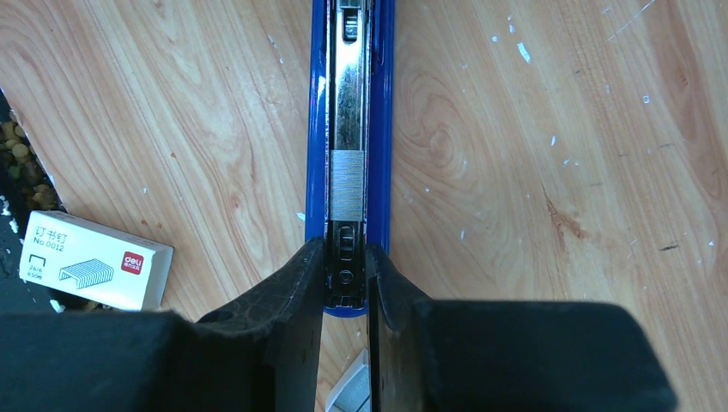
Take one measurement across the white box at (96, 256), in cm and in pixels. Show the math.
Actual size ≈ 3.1 cm
Opposite edges: (84, 297), (105, 227)
Size in pixels = √((105 - 84)² + (297 - 227)²) = 73 px
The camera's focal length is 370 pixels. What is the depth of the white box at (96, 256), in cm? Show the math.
Distance = focal length × actual size / size in pixels = 370 × 3.1 / 73 = 15.7 cm
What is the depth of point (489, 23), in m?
0.148
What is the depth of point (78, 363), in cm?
3.1
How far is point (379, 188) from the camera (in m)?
0.147
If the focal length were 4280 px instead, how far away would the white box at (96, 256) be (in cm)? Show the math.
Distance = focal length × actual size / size in pixels = 4280 × 3.1 / 73 = 181.8 cm
